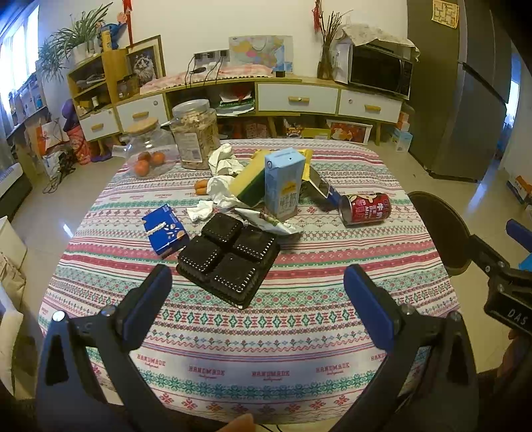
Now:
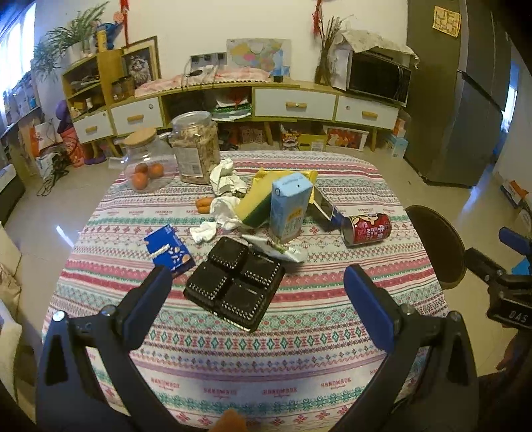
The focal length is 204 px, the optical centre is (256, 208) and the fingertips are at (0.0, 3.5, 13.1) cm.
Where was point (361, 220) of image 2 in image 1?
[359, 197]
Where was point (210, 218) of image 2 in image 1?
[207, 198]
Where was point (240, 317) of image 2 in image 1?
[230, 290]
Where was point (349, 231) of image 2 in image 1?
[348, 211]
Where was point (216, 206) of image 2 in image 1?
[212, 186]
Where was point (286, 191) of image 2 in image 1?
[278, 163]
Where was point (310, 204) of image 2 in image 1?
[305, 181]
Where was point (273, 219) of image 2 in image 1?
[268, 195]
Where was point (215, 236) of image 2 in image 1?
[211, 214]
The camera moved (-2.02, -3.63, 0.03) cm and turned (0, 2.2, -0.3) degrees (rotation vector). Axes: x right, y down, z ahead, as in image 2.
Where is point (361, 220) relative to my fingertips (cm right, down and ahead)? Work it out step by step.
Same point in image 1: (359, 197)
Lens distortion: too large to triangulate
Estimated depth ≈ 30.9 cm
Right of the camera ≈ 17.6 cm
Down from the camera ≈ 1.9 cm
From the fingertips = (right, down, depth) - fingertips = (17.6, 1.9, 30.9) - (0.0, 3.5, 13.1) = (17.6, -1.6, 17.8) cm
Would closing now pinch that exact spot? no
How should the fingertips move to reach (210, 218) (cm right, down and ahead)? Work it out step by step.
Same point in image 1: (207, 198)
Lens distortion: small
Corrected for the turn = (207, 198) rotated by (0, -2.2, 0.3) degrees = (199, 198)
Parallax in y = 198 - 218 = -20 px
Pixels from centre = 198 - 208 = -10 px
Depth = (focal length × move down - pixels from centre × move ahead) / parallax = (204 × (-3.63) - (-10) × 0.03) / (-20) = (-740.52 - (-0.3)) / (-20) = -740.22 / (-20) = 37.0 cm
Right of the camera ≈ -8.6 cm
Down from the camera ≈ 1.8 cm
From the fingertips = (right, down, depth) - fingertips = (-8.6, 1.8, 37.0) - (0.0, 3.5, 13.1) = (-8.6, -1.7, 23.9) cm
Would closing now pinch that exact spot? no
